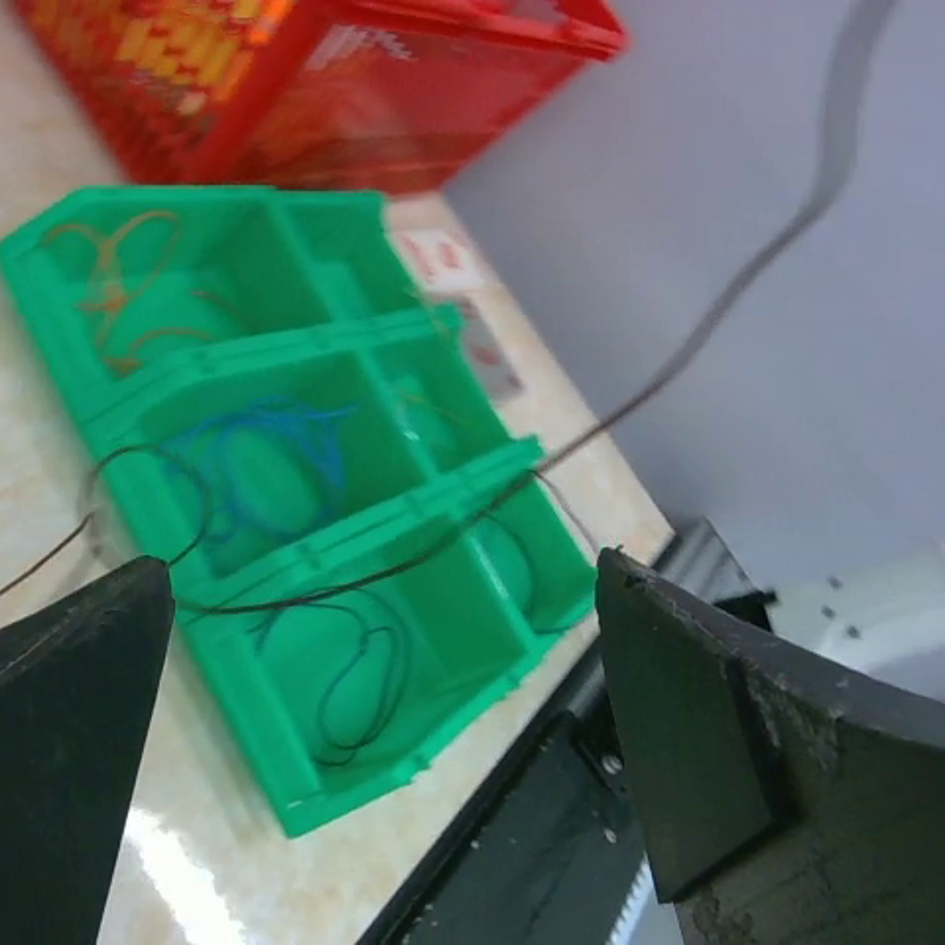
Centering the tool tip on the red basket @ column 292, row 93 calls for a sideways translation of 0.054 metres to the left.
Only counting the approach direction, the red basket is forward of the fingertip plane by 0.383 metres.
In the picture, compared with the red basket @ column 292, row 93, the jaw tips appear lower.
